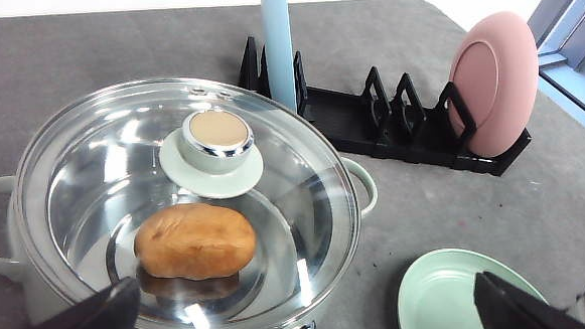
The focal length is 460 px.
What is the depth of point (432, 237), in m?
0.574
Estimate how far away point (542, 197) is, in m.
0.702
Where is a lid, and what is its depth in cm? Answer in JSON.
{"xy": [94, 179], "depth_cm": 37.7}
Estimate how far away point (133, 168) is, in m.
0.404
